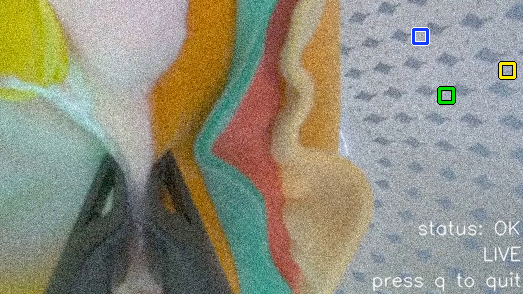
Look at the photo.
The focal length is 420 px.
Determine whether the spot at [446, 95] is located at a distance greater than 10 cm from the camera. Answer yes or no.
Yes.
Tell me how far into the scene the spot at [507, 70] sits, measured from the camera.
15.2 cm.
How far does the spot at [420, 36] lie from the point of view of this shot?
17.0 cm.
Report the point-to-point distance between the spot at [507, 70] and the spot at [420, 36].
3.1 cm.
